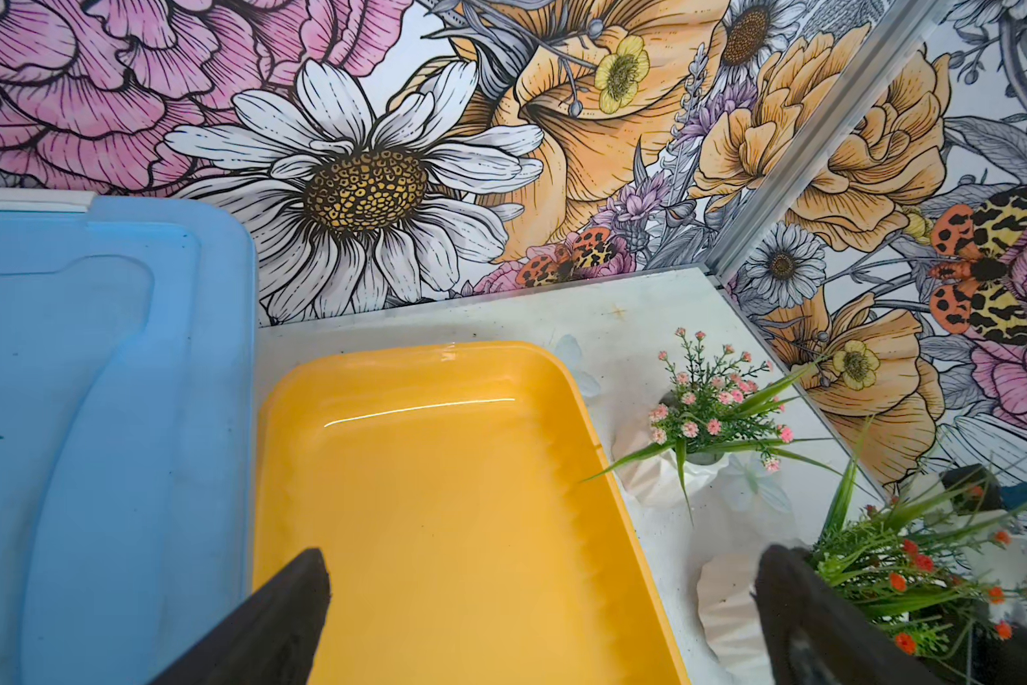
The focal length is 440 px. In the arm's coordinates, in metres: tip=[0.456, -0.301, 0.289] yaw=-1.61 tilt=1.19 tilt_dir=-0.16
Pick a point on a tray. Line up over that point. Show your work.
Tray: pixel (429, 455)
Spot straight below the gripper: (426, 676)
Error right in the image: about -0.024 m
Error up in the image: about 0.147 m
Image right, in the arm's axes = (cos(yaw), sin(yaw)) = (cos(-1.61), sin(-1.61)) = (-0.039, -0.999)
Image up, in the arm's axes = (-sin(yaw), cos(yaw)) = (0.999, -0.039)
Move = error right * image right + error up * image up = -0.024 * (-0.039, -0.999) + 0.147 * (0.999, -0.039) = (0.148, 0.018) m
New position = tip + move = (0.456, -0.301) + (0.148, 0.018) = (0.604, -0.283) m
Distance to move = sqrt(0.148^2 + 0.018^2) = 0.149 m
Lined up already (within 0.02 m)? 0.149 >= 0.02, so no
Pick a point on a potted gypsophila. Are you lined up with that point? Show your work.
Potted gypsophila: pixel (711, 419)
Spot straight below the gripper: (426, 676)
Error right in the image: about 0.182 m
Error up in the image: about 0.147 m
Image right, in the arm's axes = (cos(yaw), sin(yaw)) = (cos(-1.61), sin(-1.61)) = (-0.039, -0.999)
Image up, in the arm's axes = (-sin(yaw), cos(yaw)) = (0.999, -0.039)
Move = error right * image right + error up * image up = 0.182 * (-0.039, -0.999) + 0.147 * (0.999, -0.039) = (0.140, -0.188) m
New position = tip + move = (0.456, -0.301) + (0.140, -0.188) = (0.596, -0.489) m
Distance to move = sqrt(0.140^2 + (-0.188)^2) = 0.234 m
Lined up (within 0.02 m)? 0.234 >= 0.02, so no
